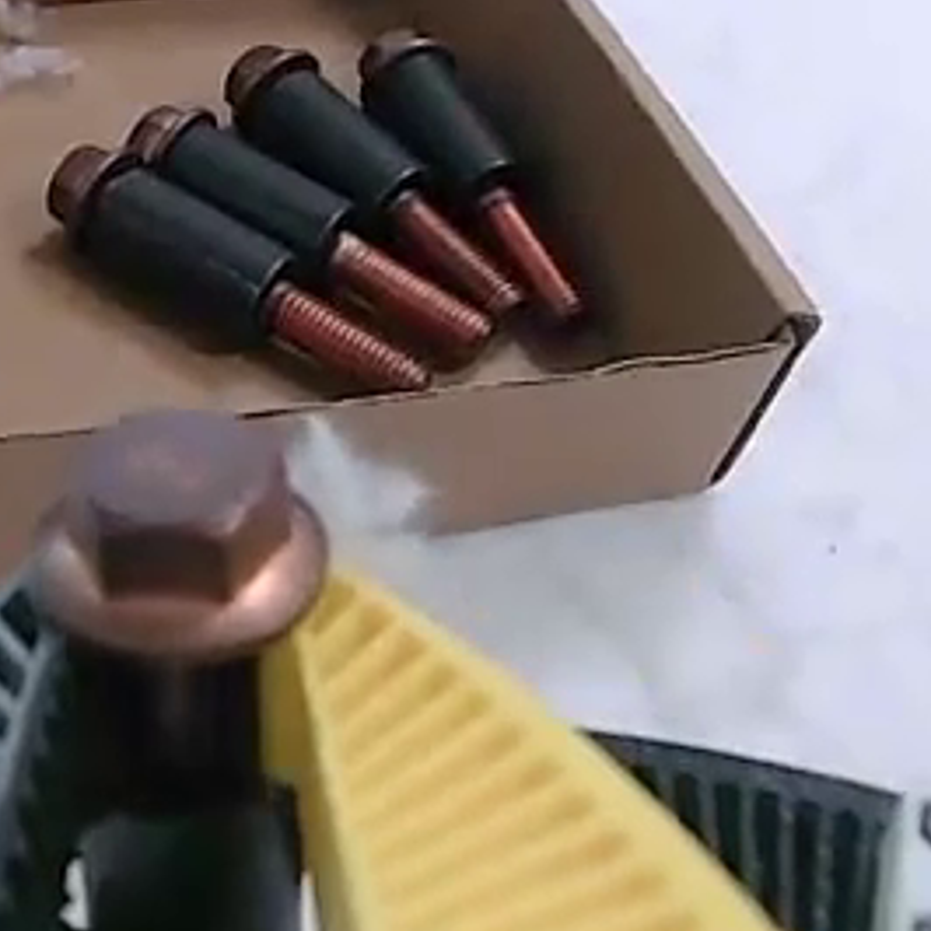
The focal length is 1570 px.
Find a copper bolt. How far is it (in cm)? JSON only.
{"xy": [180, 551], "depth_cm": 11.2}
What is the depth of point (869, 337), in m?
0.345
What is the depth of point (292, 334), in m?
0.326
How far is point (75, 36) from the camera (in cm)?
39.8
